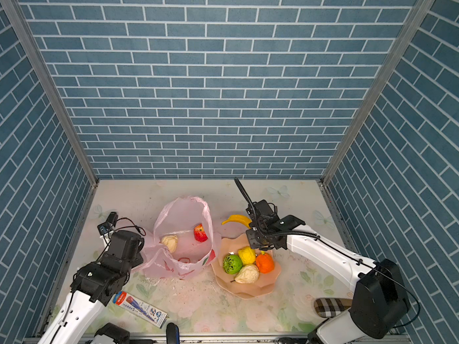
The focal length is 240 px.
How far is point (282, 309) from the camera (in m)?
0.840
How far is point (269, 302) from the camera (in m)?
0.857
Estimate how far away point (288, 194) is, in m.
1.187
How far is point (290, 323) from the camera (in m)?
0.813
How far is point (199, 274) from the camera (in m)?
0.912
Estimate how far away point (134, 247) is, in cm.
57.4
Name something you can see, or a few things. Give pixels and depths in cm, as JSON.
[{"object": "plaid glasses case", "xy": [324, 307], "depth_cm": 81.1}]
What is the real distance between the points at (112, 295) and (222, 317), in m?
0.451
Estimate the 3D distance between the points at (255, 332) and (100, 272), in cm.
56.4
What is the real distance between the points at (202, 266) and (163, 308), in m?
0.233
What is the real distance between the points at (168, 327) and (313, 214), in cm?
77.7
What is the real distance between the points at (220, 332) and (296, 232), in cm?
44.6
